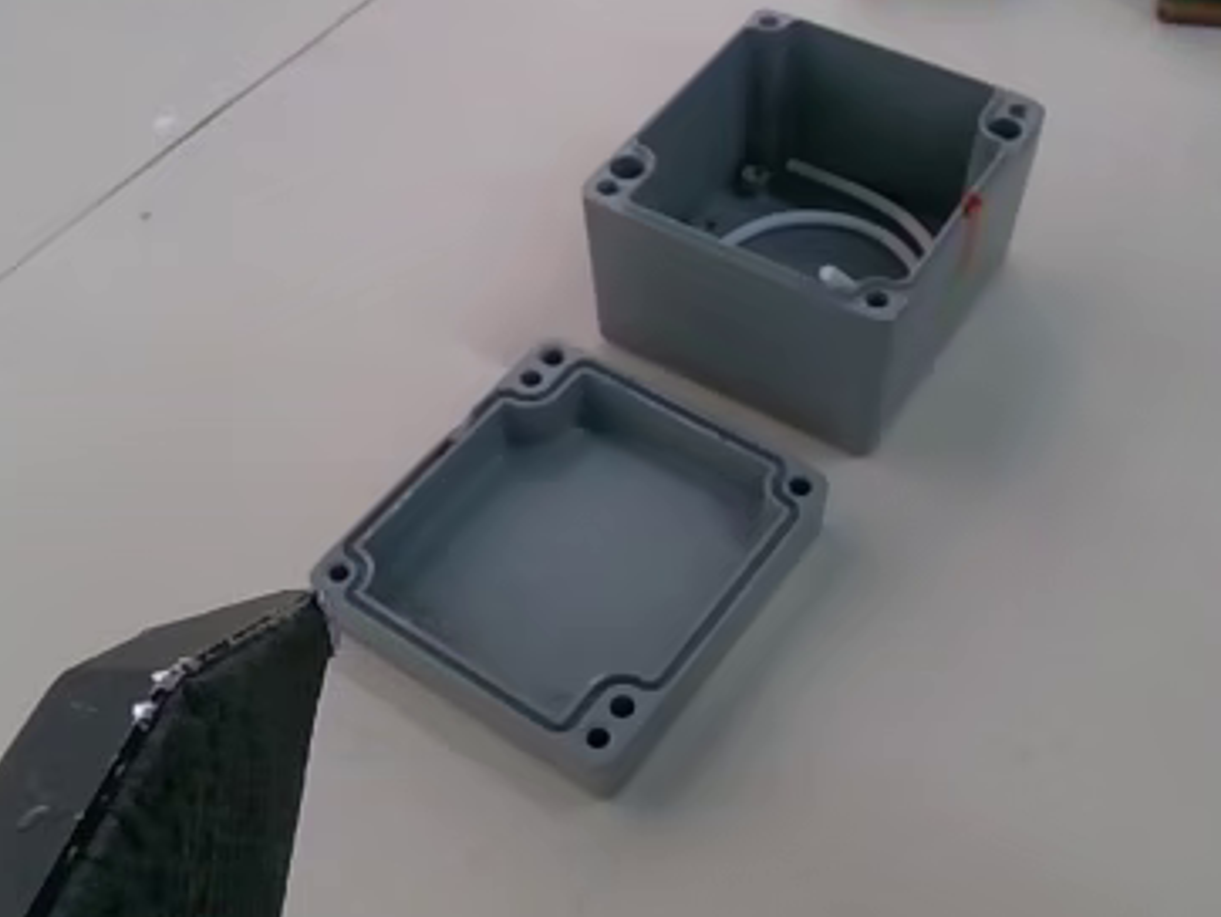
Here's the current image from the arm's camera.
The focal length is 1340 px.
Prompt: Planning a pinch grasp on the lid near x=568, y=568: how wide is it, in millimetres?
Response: 73 mm wide.

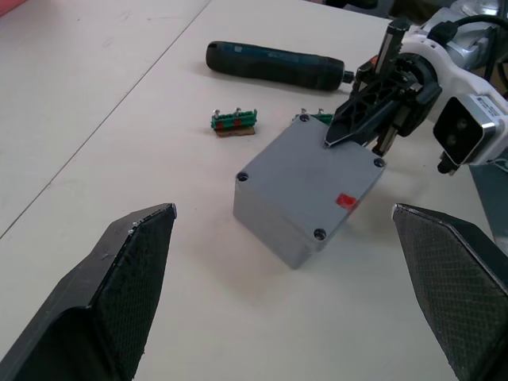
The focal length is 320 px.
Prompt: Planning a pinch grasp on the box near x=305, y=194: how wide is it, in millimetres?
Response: 71 mm wide.

